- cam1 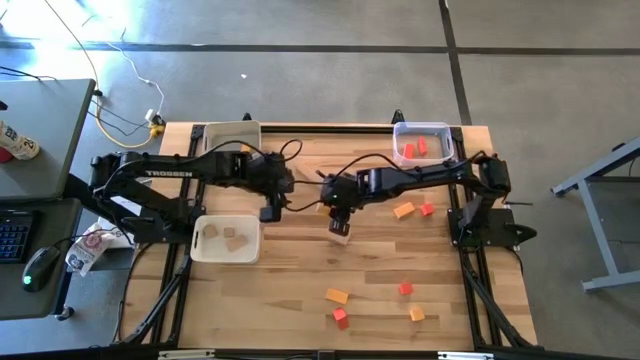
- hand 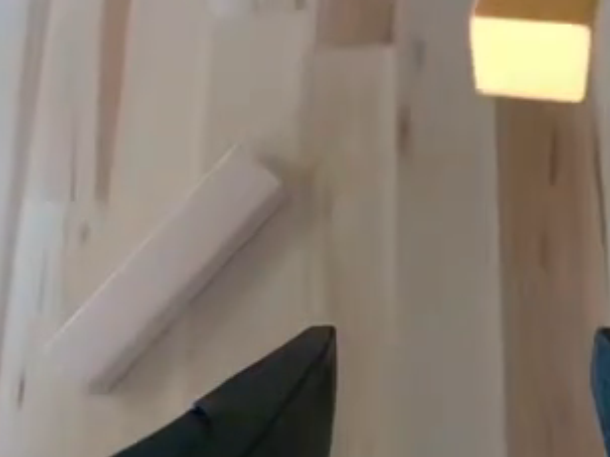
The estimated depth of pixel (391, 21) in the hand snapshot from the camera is thirty centimetres.
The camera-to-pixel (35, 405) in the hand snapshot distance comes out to thirty-one centimetres.
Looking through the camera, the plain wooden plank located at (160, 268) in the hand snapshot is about twenty-nine centimetres away.
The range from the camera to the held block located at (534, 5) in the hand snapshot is fifteen centimetres.
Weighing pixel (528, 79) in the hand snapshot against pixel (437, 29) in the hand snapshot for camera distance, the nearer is pixel (528, 79) in the hand snapshot.
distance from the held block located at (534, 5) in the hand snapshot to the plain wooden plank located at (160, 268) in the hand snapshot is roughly nineteen centimetres
